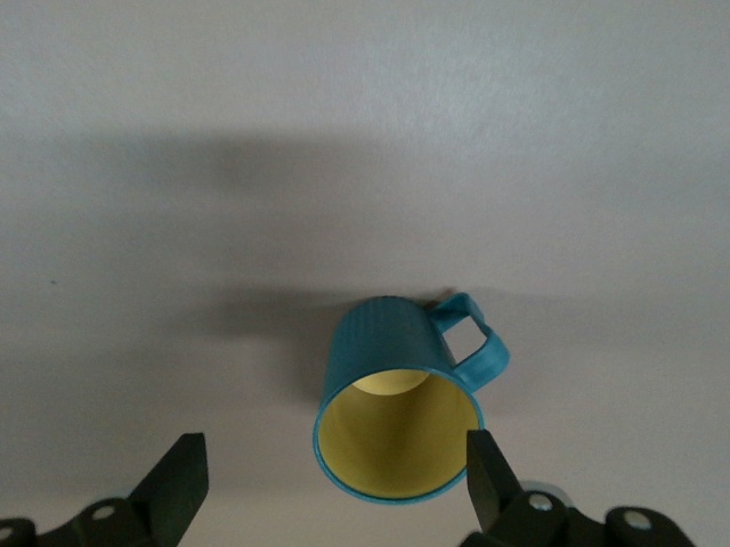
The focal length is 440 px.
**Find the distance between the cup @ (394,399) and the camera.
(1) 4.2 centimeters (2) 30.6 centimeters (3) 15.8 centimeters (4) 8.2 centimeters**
2

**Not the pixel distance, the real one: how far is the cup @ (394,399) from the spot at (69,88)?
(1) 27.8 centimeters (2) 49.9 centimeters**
1

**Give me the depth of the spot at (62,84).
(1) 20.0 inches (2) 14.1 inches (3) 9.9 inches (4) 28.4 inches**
3

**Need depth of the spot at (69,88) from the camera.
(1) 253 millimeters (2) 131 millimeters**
1

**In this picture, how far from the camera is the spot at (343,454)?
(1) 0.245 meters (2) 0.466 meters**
1

